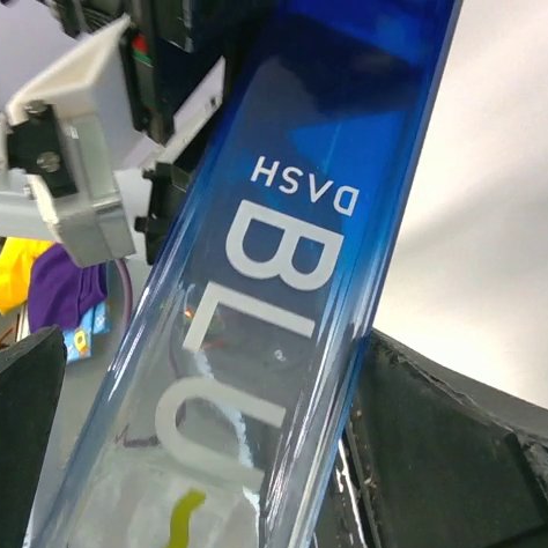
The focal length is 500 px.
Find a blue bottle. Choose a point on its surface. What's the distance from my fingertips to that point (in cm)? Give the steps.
Where the fingertips would meet: pixel (206, 335), depth ≈ 15.0 cm
Blue bottle: pixel (198, 474), depth ≈ 11.5 cm
Forward = object depth - fingertip depth = 11.5 - 15.0 = -3.5 cm
Right of the fingertips ≈ -0.1 cm
Down from the fingertips ≈ 2.8 cm
Straight-line distance = √(forward² + right² + down²) = √((-3.5)² + (-0.1)² + 2.8²) = 4.5 cm
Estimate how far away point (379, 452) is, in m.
0.124
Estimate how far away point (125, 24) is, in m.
0.161
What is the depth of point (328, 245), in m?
0.132
